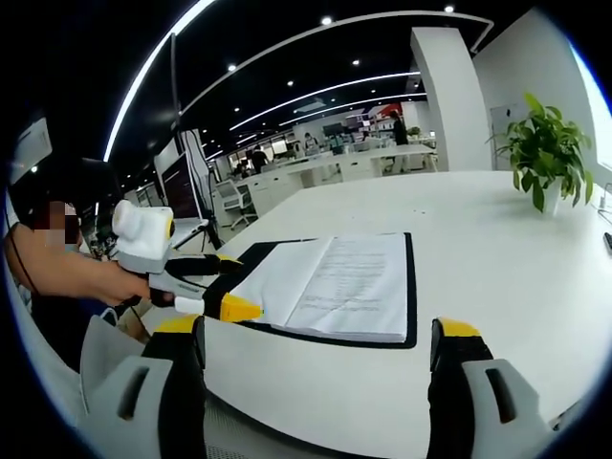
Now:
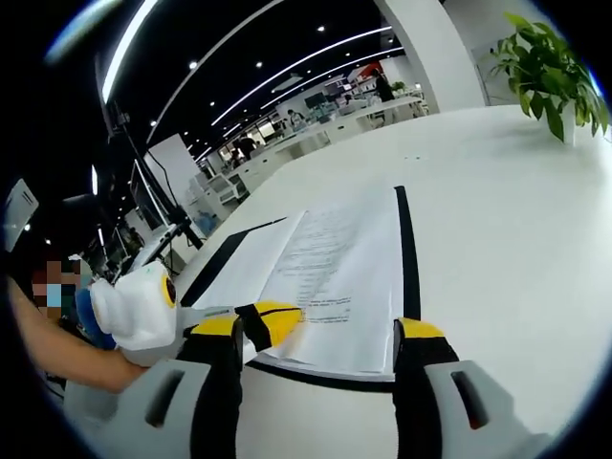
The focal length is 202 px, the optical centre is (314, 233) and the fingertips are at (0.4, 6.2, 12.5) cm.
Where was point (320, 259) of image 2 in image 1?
[351, 271]
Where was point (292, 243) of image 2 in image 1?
[326, 258]
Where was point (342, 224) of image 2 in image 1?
[366, 251]
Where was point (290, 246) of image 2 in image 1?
[324, 260]
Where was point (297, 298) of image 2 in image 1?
[335, 293]
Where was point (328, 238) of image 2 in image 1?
[356, 258]
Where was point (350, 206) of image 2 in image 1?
[371, 240]
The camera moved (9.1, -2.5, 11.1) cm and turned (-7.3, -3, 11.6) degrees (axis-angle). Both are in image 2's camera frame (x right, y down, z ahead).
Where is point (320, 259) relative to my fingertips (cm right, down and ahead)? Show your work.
Match in image 1: (351, 271)
Lens distortion: small
Without the rotation = (351, 271) rotated by (7.3, 3, -11.6) degrees = (366, 236)
Disparity in x = 366 − 320 = 46 px
Pixels from centre = 366 − 314 = 52 px
Depth = (focal length × move right − pixels from centre × move ahead) / disparity = (202 × 9.1 − 52 × 11.1) / 46 = (1838.2 − 577.2) / 46 = 1261 / 46 = 27.4 cm
Right of the camera = (x − centre x) × depth / focal length = (320 − 314) × 27.4 / 202 = 0.8 cm
Down from the camera = (y − centre y) × depth / focal length = (259 − 233) × 27.4 / 202 = 3.5 cm
Offset = (right, down, depth) − fingertips = (0.8, 3.5, 27.4) − (0.4, 6.2, 12.5) = (0.4, -2.7, 14.9) cm
Would the fingertips close on that exact spot? no
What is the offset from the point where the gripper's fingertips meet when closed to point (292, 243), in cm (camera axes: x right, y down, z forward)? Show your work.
Match in image 1: (326, 258)
Lens distortion: small
Without the rotation = (326, 258) rotated by (7.3, 3, -11.6) degrees = (339, 228)
Disparity in x = 339 − 292 = 47 px
Pixels from centre = 339 − 314 = 25 px
Depth = (focal length × move right − pixels from centre × move ahead) / disparity = (202 × 9.1 − 25 × 11.1) / 47 = (1838.2 − 277.5) / 47 = 1560.7 / 47 = 33.2 cm
Right of the camera = (x − centre x) × depth / focal length = (292 − 314) × 33.2 / 202 = -3.6 cm
Down from the camera = (y − centre y) × depth / focal length = (243 − 233) × 33.2 / 202 = 1.6 cm
Offset = (right, down, depth) − fingertips = (-3.6, 1.6, 33.2) − (0.4, 6.2, 12.5) = (-4.0, -4.6, 20.7) cm
Would the fingertips close on that exact spot? no
